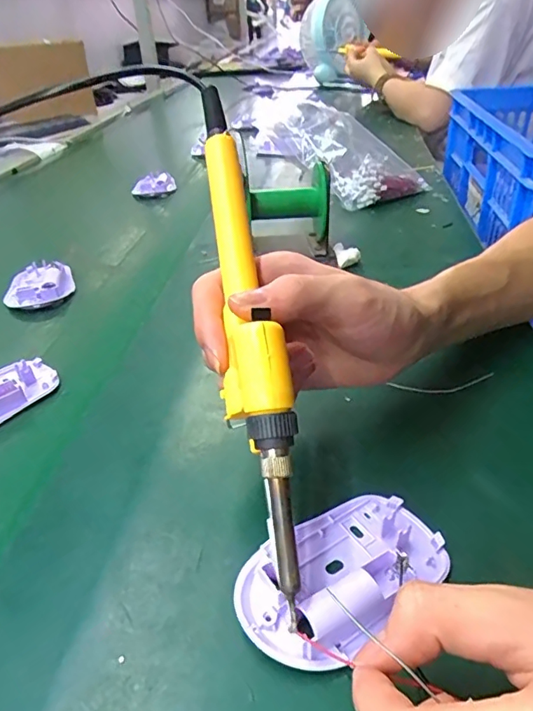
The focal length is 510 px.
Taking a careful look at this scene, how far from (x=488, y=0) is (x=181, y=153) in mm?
952

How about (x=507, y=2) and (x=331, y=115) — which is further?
(x=507, y=2)

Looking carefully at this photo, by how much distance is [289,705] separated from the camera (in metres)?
0.181

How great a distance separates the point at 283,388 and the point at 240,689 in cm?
11.4

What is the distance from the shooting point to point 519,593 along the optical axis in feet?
0.544

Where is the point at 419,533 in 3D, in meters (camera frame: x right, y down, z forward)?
(0.072, 0.083, 0.237)

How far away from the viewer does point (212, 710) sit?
182mm

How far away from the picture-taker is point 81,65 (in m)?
1.116

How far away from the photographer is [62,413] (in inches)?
13.00

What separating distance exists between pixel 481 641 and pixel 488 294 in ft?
0.721

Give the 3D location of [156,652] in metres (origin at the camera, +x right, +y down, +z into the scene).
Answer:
(-0.044, 0.119, 0.199)

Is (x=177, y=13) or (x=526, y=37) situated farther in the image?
(x=177, y=13)

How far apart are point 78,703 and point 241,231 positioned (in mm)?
204

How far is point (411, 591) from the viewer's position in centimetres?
17.2

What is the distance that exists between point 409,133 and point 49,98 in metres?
0.682

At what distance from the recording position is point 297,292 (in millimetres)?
216

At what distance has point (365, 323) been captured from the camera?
0.761 feet

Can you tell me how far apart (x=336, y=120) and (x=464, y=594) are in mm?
667

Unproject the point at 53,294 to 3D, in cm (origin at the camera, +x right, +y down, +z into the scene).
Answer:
(-19.1, -5.4, 45.1)

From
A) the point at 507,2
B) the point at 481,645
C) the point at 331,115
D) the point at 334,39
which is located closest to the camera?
the point at 481,645

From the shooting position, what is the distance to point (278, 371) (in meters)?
0.194

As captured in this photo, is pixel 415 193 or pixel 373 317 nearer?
pixel 373 317

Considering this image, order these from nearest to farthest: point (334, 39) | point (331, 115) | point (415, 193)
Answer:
point (415, 193) → point (331, 115) → point (334, 39)
